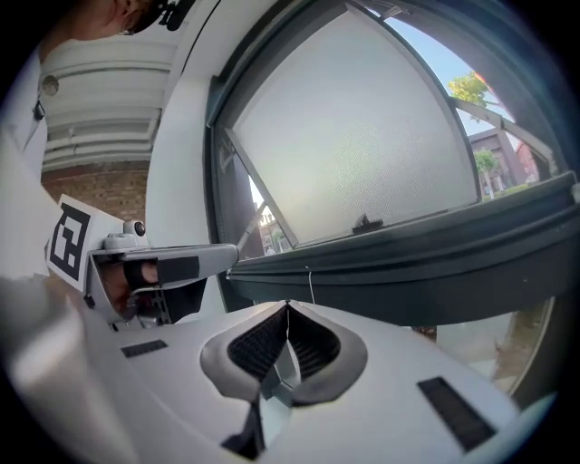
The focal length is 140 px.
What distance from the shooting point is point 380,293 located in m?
0.14

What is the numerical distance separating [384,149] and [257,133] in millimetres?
534

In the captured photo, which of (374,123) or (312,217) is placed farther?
(312,217)

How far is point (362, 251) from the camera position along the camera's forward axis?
15.7cm

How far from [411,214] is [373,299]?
15.04 inches

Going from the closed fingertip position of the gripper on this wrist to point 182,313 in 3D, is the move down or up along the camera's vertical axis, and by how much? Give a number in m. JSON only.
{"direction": "down", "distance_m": 0.040}

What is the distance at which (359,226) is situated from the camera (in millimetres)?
487

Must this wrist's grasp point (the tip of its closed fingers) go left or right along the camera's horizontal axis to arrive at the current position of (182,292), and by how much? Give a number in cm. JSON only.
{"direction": "left", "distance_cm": 10.9}

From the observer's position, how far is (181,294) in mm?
119

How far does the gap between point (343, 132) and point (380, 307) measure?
1.607 ft

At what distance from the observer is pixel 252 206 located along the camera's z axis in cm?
64.6

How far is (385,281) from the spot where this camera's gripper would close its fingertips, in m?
0.12

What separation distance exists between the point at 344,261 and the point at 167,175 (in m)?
0.70

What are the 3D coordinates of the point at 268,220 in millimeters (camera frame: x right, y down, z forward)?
(-105, -64, 676)

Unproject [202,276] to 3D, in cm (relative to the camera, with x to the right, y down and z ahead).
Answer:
(-7.6, 3.8, 10.6)

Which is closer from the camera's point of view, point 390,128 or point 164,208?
point 390,128

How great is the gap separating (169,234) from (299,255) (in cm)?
50.7

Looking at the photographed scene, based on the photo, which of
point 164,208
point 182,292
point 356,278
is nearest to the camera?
point 182,292

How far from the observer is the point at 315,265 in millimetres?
208

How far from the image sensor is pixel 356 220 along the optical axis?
491mm

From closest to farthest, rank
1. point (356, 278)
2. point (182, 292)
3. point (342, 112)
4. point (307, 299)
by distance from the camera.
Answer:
point (182, 292), point (356, 278), point (307, 299), point (342, 112)

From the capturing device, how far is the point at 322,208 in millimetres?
558

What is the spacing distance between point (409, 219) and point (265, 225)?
23.15 inches

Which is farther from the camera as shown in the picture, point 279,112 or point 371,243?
point 279,112

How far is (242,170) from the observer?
0.64 m

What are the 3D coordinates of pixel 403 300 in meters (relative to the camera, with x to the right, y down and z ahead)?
(0.135, 0.079, 0.125)

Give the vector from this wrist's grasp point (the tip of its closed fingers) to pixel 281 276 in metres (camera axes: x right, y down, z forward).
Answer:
(-0.010, 0.034, 0.161)
